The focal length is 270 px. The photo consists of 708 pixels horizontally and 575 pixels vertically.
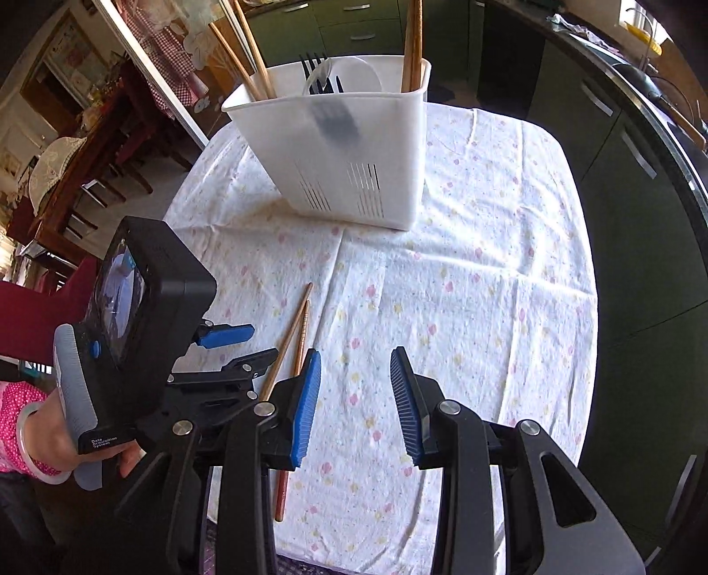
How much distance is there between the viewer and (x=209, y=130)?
955mm

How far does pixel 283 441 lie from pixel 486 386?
0.640 ft

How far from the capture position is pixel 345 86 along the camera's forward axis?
16.5 centimetres

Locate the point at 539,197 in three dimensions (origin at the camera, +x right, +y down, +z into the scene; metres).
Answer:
(0.218, -0.110, 0.249)

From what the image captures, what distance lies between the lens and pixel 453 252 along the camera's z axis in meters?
0.246

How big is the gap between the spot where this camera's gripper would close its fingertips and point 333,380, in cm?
11.1

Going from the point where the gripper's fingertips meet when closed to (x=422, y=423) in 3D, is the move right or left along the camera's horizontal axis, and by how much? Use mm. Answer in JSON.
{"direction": "right", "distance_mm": 21}

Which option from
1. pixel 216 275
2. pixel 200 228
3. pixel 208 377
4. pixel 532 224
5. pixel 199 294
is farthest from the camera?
pixel 200 228

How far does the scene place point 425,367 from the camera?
0.220m

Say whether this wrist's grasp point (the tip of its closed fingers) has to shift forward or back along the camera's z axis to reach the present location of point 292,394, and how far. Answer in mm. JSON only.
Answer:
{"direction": "back", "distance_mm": 40}

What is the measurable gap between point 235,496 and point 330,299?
213 millimetres

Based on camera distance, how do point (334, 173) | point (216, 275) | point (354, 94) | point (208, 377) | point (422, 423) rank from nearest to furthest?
point (422, 423) → point (354, 94) → point (208, 377) → point (334, 173) → point (216, 275)

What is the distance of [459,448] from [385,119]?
16.2 cm

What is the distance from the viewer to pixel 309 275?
268mm

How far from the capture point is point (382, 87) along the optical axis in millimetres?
158

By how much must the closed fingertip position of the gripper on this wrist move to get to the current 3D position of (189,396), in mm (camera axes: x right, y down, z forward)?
(-97, 25, 2)

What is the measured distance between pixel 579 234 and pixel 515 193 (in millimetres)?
92

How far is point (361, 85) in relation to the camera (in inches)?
6.34

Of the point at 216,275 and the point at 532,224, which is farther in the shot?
the point at 216,275

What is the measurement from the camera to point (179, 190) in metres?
0.366

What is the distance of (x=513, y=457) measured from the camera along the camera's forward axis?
60 millimetres

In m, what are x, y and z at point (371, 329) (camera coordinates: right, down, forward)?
(0.017, 0.033, 0.240)

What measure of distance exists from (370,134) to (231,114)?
104 mm

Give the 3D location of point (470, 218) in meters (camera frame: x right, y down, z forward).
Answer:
(0.122, -0.076, 0.256)

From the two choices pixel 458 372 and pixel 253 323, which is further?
pixel 253 323

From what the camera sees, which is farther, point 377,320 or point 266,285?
point 266,285

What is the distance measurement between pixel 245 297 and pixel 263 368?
0.095 m
